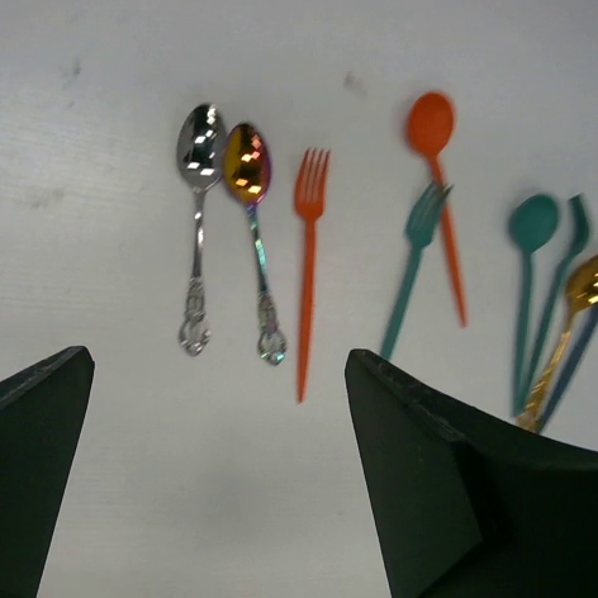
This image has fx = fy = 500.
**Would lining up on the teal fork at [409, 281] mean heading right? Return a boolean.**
true

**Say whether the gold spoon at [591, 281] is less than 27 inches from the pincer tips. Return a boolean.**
true

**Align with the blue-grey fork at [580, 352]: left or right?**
right

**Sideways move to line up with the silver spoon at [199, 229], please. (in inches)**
0.8 inches left

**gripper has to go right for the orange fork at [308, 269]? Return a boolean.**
true

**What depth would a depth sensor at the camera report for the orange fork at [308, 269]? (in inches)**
around 13.7 inches

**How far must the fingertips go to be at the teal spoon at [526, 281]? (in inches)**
around 13.2 inches

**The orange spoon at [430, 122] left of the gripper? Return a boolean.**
false

